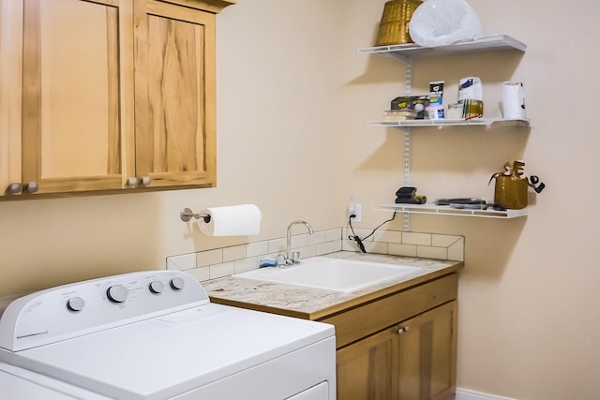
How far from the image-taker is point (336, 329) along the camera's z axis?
2453 mm

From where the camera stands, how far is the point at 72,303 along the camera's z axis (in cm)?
204

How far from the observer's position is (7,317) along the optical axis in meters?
1.93

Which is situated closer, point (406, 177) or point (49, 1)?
point (49, 1)

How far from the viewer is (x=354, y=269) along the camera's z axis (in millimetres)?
3361

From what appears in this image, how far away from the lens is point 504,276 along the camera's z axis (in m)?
3.30

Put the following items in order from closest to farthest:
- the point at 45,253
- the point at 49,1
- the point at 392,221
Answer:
the point at 49,1
the point at 45,253
the point at 392,221

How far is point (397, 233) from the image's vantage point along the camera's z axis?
11.8ft

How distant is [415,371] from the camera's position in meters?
3.05

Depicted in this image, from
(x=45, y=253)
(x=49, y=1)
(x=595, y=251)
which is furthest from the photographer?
(x=595, y=251)

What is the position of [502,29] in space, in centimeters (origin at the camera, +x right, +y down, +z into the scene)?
(99, -83, 325)

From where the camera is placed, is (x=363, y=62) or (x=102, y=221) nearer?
(x=102, y=221)

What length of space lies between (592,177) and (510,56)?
69 cm

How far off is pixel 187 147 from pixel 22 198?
0.61 meters

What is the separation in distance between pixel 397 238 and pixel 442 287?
44 cm

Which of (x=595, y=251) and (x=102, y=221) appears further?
(x=595, y=251)

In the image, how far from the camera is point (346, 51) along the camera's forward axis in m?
3.73

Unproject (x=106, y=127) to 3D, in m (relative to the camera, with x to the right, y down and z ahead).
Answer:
(-0.58, -0.22, 1.99)

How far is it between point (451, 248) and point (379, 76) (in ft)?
3.28

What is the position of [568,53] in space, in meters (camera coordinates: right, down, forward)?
(1.24, -0.68, 3.08)

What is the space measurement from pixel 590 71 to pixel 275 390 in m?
2.12

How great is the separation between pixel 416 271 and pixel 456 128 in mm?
789

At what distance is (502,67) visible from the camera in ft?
10.6
